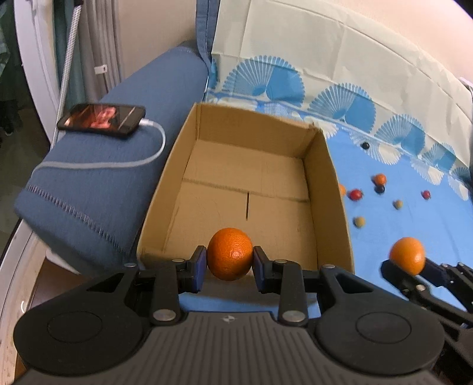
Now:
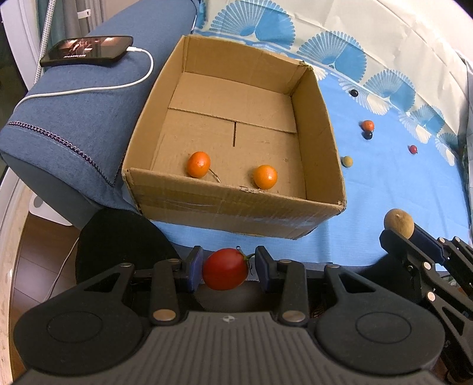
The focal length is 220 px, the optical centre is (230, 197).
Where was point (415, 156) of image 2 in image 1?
[429, 201]
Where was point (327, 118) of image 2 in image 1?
[337, 186]
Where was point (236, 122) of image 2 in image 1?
[248, 193]
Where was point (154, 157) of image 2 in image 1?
[168, 230]
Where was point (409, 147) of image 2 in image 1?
[422, 193]
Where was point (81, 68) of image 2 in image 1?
[96, 139]
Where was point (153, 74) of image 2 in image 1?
[166, 147]
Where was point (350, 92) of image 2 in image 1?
[362, 145]
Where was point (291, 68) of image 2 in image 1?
[301, 132]
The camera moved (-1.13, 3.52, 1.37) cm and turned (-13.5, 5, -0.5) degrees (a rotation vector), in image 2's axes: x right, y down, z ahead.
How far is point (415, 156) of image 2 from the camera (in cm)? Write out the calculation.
Same point in image 1: (429, 201)
Lens distortion: too large to triangulate
Depth by eye ≈ 57.9 cm
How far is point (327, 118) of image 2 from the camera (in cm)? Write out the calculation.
Same point in image 1: (337, 186)
Lens distortion: too large to triangulate
Depth by eye ≈ 33.1 cm
